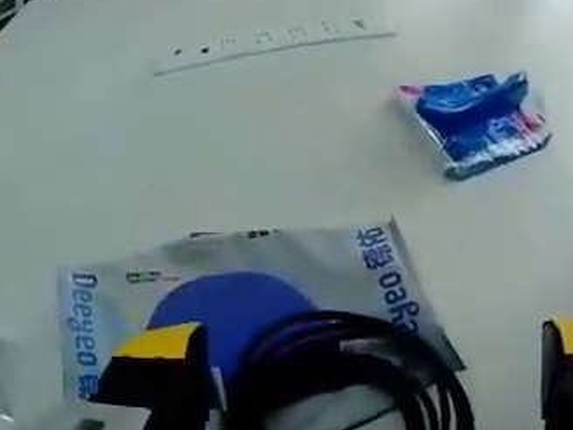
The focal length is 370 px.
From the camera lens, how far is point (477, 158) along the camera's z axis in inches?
10.24

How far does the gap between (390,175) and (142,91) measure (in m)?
0.267

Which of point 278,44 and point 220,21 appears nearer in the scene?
point 278,44

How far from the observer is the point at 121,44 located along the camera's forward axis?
1.408 ft

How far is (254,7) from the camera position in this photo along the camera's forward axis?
0.463 meters

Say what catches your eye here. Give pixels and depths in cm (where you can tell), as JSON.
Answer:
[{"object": "blue-and-pink packet", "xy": [479, 119], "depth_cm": 27.6}, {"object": "flat grey-and-blue printed bag", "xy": [241, 296], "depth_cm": 20.3}, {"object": "long white power strip", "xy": [271, 44], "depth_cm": 39.2}, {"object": "coiled black cable", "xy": [355, 423]}]

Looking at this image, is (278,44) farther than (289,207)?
Yes

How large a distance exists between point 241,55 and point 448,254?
30.3 centimetres

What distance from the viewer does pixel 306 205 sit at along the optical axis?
0.254m

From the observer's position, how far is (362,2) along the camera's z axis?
465mm

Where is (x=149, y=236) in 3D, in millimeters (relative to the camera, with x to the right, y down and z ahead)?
(-97, 17, 248)

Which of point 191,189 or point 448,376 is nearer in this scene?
point 448,376

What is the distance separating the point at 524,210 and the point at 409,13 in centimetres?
35.2

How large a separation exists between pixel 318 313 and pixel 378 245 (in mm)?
53

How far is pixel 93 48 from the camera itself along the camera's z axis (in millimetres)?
437

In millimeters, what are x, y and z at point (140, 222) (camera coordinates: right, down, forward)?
(-107, 8, 255)

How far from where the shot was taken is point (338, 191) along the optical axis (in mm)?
260

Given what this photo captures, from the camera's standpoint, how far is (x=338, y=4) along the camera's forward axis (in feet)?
1.514
